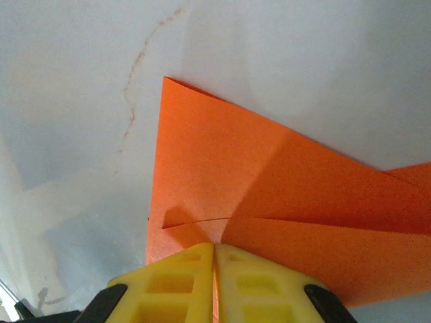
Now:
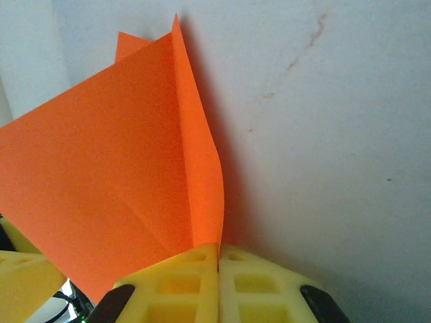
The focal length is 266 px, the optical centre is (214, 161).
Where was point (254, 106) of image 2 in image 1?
[114, 156]
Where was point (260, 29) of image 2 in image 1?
[104, 110]
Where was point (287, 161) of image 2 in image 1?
[139, 192]
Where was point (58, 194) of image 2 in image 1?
out of view
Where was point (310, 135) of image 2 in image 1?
[144, 176]
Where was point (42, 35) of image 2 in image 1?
out of view
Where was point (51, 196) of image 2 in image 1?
out of view
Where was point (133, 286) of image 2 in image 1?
on the gripper
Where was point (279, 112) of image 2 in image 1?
[126, 162]
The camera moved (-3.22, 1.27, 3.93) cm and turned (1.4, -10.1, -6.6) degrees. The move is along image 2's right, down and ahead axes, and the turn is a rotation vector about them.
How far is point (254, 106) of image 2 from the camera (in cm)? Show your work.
In image 1: (114, 156)
Lens distortion: small
Corrected for the turn = (114, 156) rotated by (-1.4, 10.1, 6.6) degrees = (165, 154)
Shift in x = 165 - 254 = -89 px
Pixels from centre = 165 - 214 = -49 px
Depth = (focal length × move right - pixels from centre × move ahead) / shift = (266 × (-3.22) - (-49) × 3.93) / (-89) = (-856.52 - (-192.57)) / (-89) = -663.95 / (-89) = 7.5 cm
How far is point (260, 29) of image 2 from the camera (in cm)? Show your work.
In image 1: (104, 110)
Lens distortion: small
Corrected for the turn = (104, 110) rotated by (-1.4, 10.1, 6.6) degrees = (162, 110)
Shift in x = 162 - 260 = -98 px
Pixels from centre = 162 - 214 = -52 px
Depth = (focal length × move right - pixels from centre × move ahead) / shift = (266 × (-3.22) - (-52) × 3.93) / (-98) = (-856.52 - (-204.36)) / (-98) = -652.16 / (-98) = 6.7 cm
